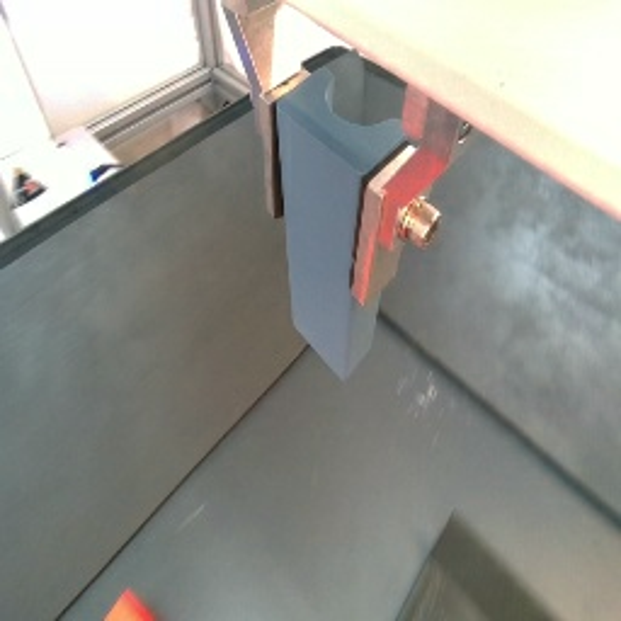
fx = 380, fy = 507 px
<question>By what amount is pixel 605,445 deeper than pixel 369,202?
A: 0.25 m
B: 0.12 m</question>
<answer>A</answer>
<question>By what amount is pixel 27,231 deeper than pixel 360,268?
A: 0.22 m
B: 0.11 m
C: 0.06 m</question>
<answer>A</answer>
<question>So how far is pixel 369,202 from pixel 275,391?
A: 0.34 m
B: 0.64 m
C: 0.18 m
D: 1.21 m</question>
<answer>A</answer>
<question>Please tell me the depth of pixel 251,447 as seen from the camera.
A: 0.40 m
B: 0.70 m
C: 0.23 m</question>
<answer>A</answer>
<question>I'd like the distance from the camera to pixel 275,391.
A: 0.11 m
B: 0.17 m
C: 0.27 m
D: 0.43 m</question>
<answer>D</answer>
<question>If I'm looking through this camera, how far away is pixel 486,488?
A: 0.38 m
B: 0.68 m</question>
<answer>A</answer>
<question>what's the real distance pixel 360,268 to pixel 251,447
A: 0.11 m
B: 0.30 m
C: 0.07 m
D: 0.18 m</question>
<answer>B</answer>
